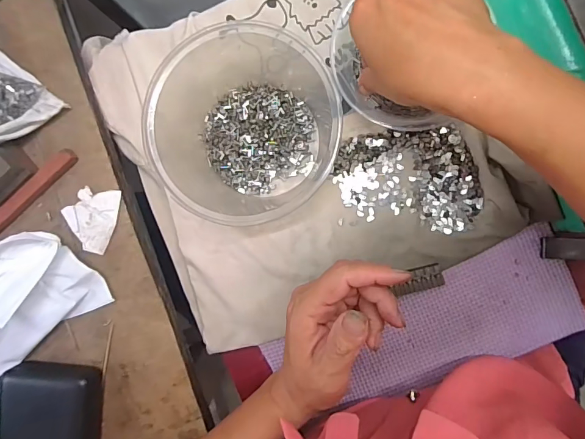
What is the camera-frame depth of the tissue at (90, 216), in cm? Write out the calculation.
Edges: (88, 186), (88, 252)
Actual size parallel to the image plane ≈ 5.5 cm
Apparent size = 252 − 186 = 66 px
Focal length ≈ 400 px
Distance from the camera = focal length × actual size ÷ apparent size = 400 × 5.5 ÷ 66 = 33.3 cm
